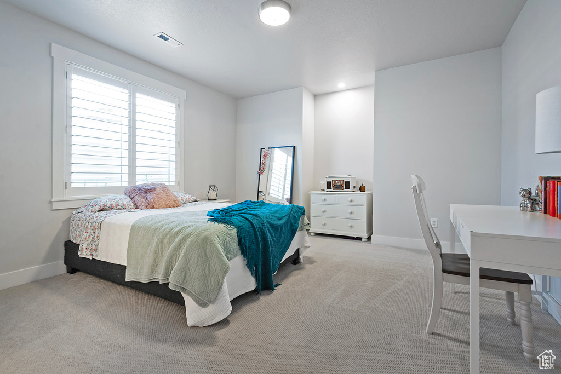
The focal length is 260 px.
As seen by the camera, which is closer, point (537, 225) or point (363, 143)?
point (537, 225)

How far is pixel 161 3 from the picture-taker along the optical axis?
2412mm

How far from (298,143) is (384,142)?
145cm

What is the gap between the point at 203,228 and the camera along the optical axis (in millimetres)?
1852

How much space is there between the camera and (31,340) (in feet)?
5.12

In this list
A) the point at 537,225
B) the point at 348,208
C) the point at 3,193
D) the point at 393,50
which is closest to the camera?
the point at 537,225

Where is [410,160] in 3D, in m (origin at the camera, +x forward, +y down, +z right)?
(3.70, -0.37, 1.84)

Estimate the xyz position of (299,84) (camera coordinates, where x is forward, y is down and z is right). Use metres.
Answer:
(4.49, -1.78, 0.33)

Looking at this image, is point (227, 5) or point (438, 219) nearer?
point (227, 5)

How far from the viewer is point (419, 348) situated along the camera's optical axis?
148cm

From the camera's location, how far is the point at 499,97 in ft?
10.4

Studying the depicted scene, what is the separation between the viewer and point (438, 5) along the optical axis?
2.43 meters

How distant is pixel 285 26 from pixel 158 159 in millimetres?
2456

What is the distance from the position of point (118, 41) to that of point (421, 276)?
13.9 feet

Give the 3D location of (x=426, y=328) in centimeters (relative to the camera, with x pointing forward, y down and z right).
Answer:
(166, 90, 93)

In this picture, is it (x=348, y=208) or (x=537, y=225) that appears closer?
(x=537, y=225)

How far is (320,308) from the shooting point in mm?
1944

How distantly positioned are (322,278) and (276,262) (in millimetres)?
506

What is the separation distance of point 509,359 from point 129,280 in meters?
2.56

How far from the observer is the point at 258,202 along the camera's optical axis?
3.13m

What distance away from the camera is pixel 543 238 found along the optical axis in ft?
3.35

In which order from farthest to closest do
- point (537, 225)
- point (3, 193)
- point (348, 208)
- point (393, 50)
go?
point (348, 208) → point (393, 50) → point (3, 193) → point (537, 225)

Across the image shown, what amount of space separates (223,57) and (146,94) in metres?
1.19
